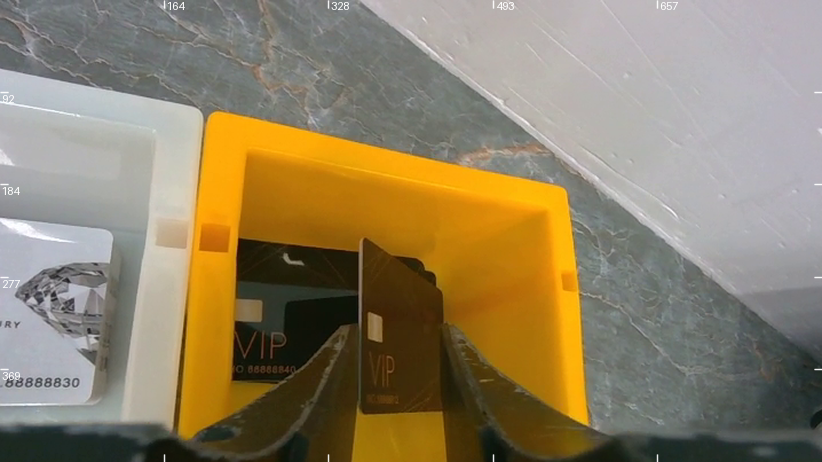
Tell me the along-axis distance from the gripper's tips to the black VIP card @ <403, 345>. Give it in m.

~0.007 meters

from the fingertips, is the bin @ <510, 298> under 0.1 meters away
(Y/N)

Y

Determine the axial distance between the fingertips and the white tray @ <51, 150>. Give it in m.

~0.025 meters

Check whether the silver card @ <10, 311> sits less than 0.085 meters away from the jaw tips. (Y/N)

N

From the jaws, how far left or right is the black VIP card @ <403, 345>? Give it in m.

0.001 meters right

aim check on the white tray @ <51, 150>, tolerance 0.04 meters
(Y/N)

N

